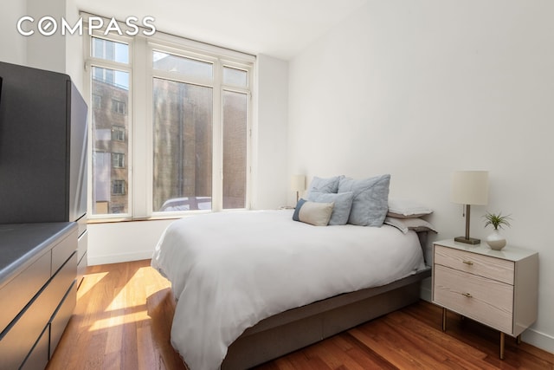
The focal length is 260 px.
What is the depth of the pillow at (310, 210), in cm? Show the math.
Opposite edges: (294, 209), (331, 214)
Real size ~ 33.1 cm
Size in the image = sqrt((331 - 294)**2 + (214 - 209)**2) = 37 px
Distance = focal length * real size / size in the image = 260 * 33.1 / 37 = 232.6 cm
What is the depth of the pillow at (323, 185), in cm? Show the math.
Opposite edges: (307, 193), (343, 175)
Real size ~ 42.4 cm
Size in the image = sqrt((343 - 307)**2 + (193 - 175)**2) = 40 px
Distance = focal length * real size / size in the image = 260 * 42.4 / 40 = 275.6 cm
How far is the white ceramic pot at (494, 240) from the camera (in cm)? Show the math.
Opposite edges: (489, 234), (502, 249)
Real size ~ 13.0 cm
Size in the image = sqrt((502 - 489)**2 + (249 - 234)**2) = 20 px
Distance = focal length * real size / size in the image = 260 * 13.0 / 20 = 169.0 cm
